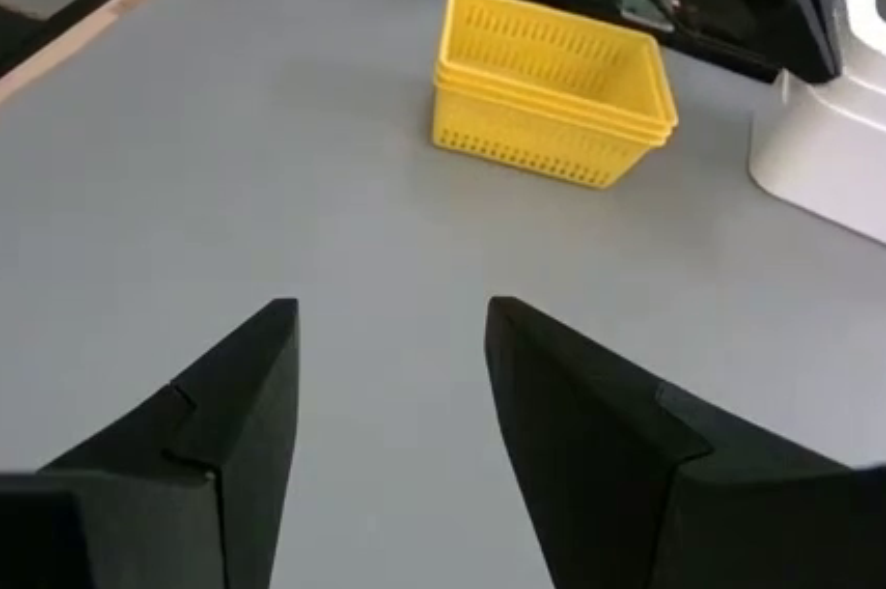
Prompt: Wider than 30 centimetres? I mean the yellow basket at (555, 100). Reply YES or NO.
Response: NO

